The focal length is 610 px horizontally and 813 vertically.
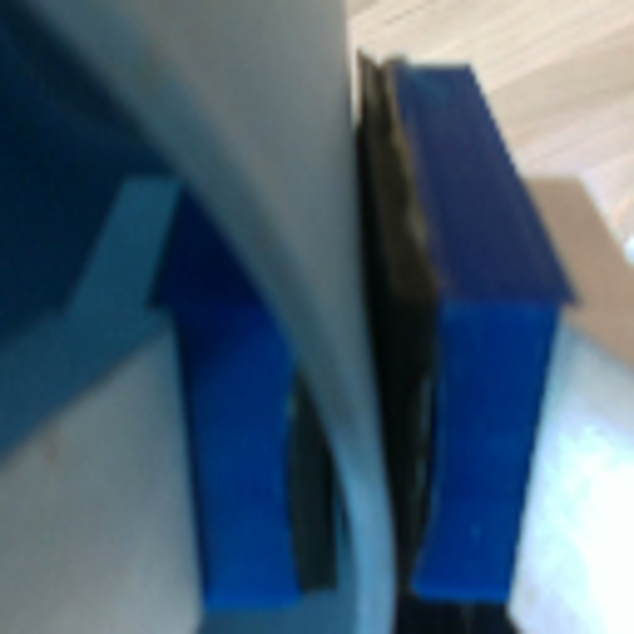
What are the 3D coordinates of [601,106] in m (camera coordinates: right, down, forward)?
(0.184, -0.102, 0.401)

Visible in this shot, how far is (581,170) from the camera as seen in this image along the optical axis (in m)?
0.419

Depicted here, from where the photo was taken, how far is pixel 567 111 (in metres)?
0.404

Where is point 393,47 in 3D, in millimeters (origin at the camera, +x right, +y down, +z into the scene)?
(48, -127, 387)

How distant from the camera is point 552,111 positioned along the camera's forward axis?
404 millimetres

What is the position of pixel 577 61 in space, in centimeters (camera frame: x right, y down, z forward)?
(16.3, -11.9, 38.8)

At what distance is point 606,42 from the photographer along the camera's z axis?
38.2 centimetres

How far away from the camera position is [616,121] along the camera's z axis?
1.328ft

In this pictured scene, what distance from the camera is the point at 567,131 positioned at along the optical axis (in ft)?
1.345

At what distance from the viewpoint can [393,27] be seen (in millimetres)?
381

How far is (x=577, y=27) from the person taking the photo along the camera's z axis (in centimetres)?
37.8

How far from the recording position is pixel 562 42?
38.3 centimetres
